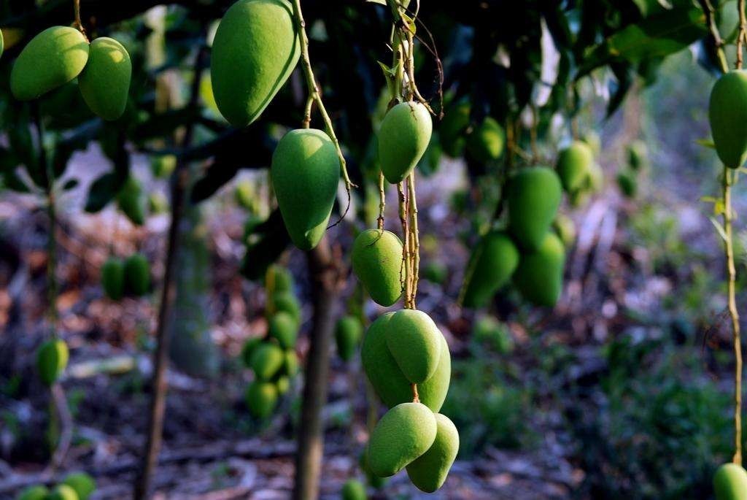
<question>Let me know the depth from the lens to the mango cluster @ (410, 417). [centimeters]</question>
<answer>Roughly 115.4 cm</answer>
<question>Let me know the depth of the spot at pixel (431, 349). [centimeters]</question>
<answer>Roughly 117.6 cm</answer>
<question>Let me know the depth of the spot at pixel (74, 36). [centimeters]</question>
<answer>Roughly 123.9 cm</answer>
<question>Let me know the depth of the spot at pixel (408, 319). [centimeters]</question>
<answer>Roughly 118.3 cm</answer>
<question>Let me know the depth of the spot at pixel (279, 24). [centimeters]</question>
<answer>Roughly 118.8 cm</answer>
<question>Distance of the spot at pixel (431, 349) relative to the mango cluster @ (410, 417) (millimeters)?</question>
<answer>Roughly 71 mm</answer>
